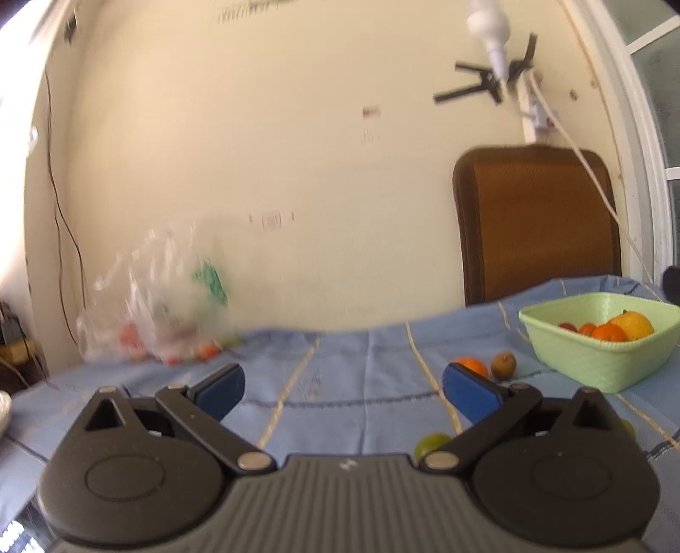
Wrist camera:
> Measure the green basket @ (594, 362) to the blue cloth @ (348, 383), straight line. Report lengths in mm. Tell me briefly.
About 250 millimeters, straight-line.
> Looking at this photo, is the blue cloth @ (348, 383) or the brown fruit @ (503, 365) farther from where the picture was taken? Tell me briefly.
I think the blue cloth.
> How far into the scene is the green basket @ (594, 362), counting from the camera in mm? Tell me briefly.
It's about 202 millimeters away.
